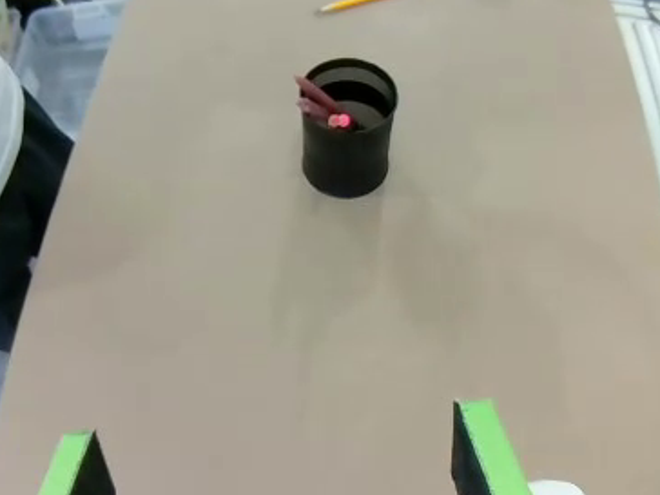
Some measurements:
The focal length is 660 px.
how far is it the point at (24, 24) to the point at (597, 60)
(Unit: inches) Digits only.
72
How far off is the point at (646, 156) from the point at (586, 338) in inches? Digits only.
9
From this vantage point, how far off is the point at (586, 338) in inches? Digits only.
21
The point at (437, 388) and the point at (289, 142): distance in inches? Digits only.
11
